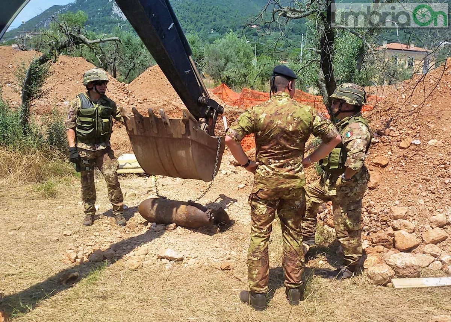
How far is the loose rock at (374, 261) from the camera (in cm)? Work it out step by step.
Endpoints: (363, 266), (382, 259)
Actual span ≈ 22.5 cm
Span in the image = √((382 − 363)² + (266 − 259)²) = 20 px
Focal length ≈ 350 px
Depth = focal length × actual span ÷ span in the image = 350 × 22.5 ÷ 20 = 393.8 cm
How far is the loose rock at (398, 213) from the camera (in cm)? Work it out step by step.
Endpoints: (389, 213), (407, 212)
Actual span ≈ 24.8 cm
Span in the image = √((407 − 389)² + (213 − 212)²) = 18 px
Depth = focal length × actual span ÷ span in the image = 350 × 24.8 ÷ 18 = 482.2 cm
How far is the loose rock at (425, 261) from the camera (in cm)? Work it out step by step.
Endpoints: (414, 254), (434, 260)
Actual span ≈ 22.4 cm
Span in the image = √((434 − 414)² + (260 − 254)²) = 21 px
Depth = focal length × actual span ÷ span in the image = 350 × 22.4 ÷ 21 = 373.3 cm
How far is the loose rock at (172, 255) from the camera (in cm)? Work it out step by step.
Endpoints: (158, 252), (183, 257)
Actual span ≈ 28.8 cm
Span in the image = √((183 − 158)² + (257 − 252)²) = 25 px
Depth = focal length × actual span ÷ span in the image = 350 × 28.8 ÷ 25 = 403.2 cm
